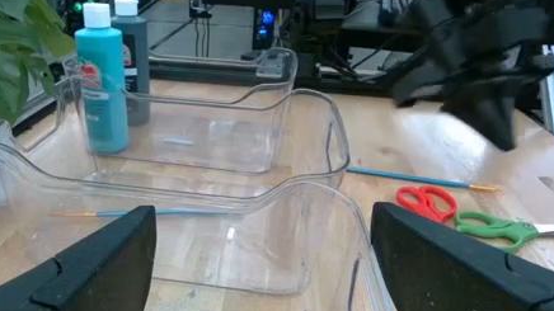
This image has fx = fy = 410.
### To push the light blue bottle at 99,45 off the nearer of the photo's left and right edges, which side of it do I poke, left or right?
right

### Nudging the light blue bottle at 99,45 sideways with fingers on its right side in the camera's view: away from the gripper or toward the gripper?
away from the gripper

